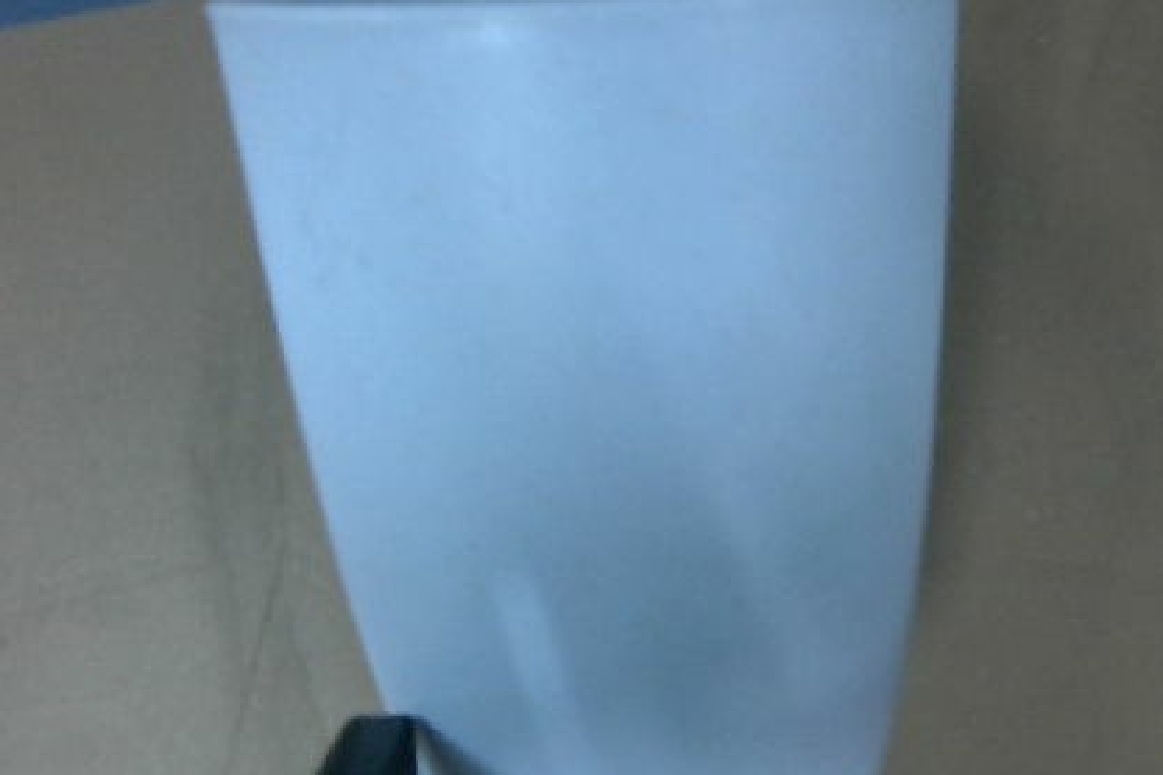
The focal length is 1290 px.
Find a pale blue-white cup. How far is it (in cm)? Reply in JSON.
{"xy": [601, 221], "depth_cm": 12.0}
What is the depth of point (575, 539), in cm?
13.0
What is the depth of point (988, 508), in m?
0.196
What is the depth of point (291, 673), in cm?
19.4
